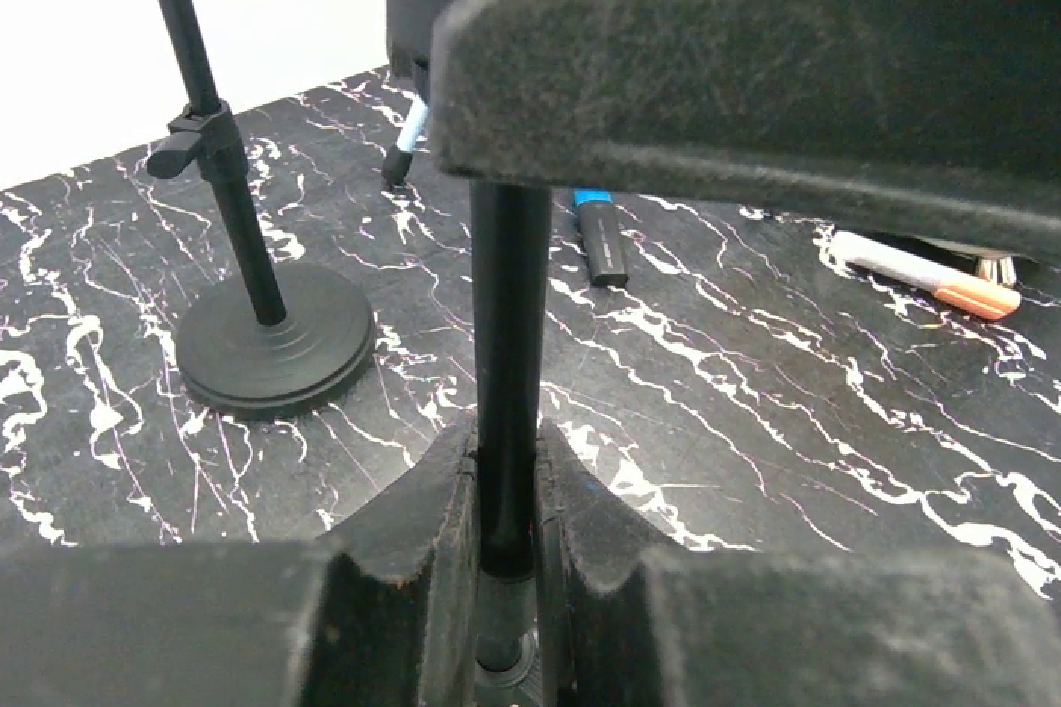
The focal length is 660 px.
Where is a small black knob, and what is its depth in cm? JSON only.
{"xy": [179, 147], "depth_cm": 25.8}
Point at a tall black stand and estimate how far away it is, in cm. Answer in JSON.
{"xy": [273, 358], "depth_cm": 35.4}
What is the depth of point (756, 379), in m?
0.384
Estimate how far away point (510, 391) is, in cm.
9.8
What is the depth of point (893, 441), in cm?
35.9
